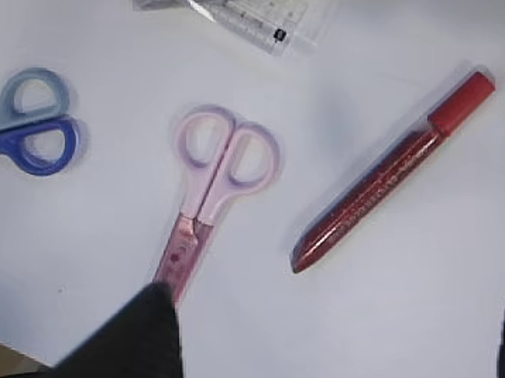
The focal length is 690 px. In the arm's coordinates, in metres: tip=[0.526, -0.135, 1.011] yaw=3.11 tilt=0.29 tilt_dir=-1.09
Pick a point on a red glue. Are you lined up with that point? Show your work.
Red glue: at (388, 172)
Going straight down, the gripper lands at: (394, 129)
Gap right in the picture ~ -0.001 m
Gap up in the picture ~ -0.019 m
Picture right, in the arm's axes = (cos(yaw), sin(yaw)) = (cos(3.11), sin(3.11)) = (-1.000, 0.032)
Picture up, in the arm's axes = (-sin(yaw), cos(yaw)) = (-0.032, -1.000)
Move = gap right * picture right + gap up * picture up = -0.001 * (-1.000, 0.032) + (-0.019) * (-0.032, -1.000) = (0.002, 0.019) m
Target = tip + move = (0.526, -0.135) + (0.002, 0.019) = (0.528, -0.116) m
Distance to move = sqrt(0.002**2 + 0.019**2) = 0.019 m
Lined up (within 0.02 m)? 0.019 < 0.02, so yes
